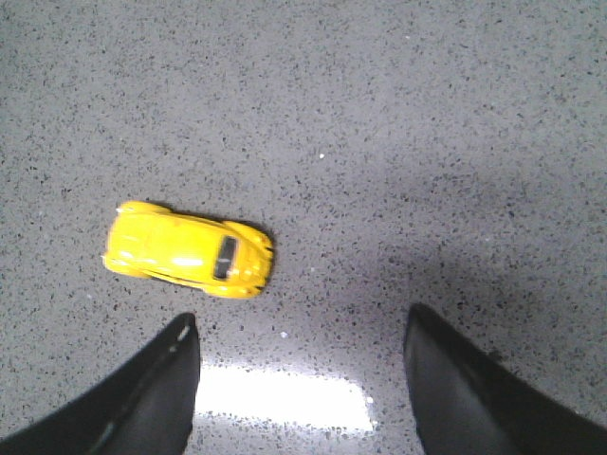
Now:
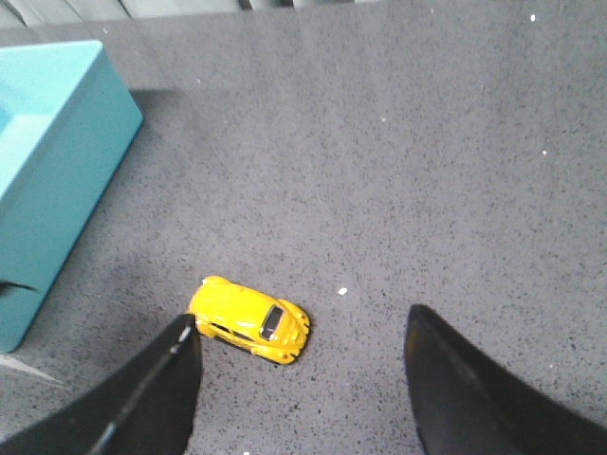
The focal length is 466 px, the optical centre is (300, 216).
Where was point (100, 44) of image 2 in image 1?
out of view
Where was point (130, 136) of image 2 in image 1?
out of view
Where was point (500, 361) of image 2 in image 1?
[433, 242]
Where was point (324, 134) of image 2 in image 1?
out of view
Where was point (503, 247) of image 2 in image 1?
[431, 105]
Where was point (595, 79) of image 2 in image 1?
out of view
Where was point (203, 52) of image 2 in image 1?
out of view
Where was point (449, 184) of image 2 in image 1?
[363, 25]
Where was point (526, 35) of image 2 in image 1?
out of view
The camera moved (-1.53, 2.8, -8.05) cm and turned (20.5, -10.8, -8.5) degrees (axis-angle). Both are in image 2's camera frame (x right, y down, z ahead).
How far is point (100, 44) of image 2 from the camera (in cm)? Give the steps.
Match in image 1: out of view, so can't triangulate
Estimated depth ≈ 49.0 cm
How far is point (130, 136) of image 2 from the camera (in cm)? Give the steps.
Match in image 1: out of view, so can't triangulate
Estimated depth ≈ 54.6 cm
